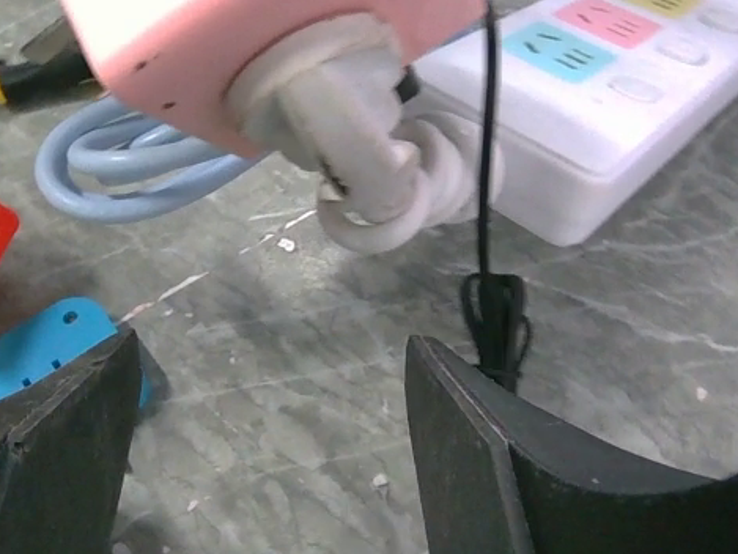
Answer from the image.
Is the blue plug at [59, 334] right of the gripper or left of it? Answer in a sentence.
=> The lateral correction needed for the blue plug at [59, 334] is to the left.
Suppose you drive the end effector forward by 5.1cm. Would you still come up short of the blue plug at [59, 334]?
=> yes
